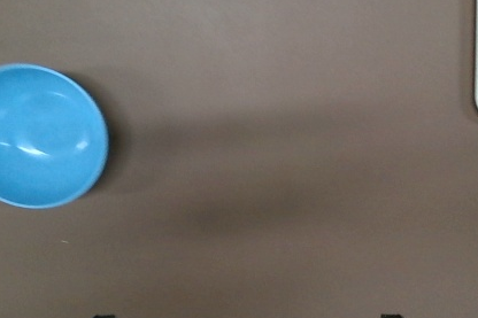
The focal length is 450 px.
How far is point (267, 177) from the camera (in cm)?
49.3
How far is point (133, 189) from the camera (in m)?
0.478
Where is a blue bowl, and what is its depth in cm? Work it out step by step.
Location: (28, 137)
Edges: (28, 64), (28, 207)
Apparent span = 207 − 64 = 143 px
Real span ≈ 13.4 cm
Distance = focal length × real span ÷ apparent span = 450 × 13.4 ÷ 143 = 42.2 cm
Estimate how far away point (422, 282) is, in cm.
54.5
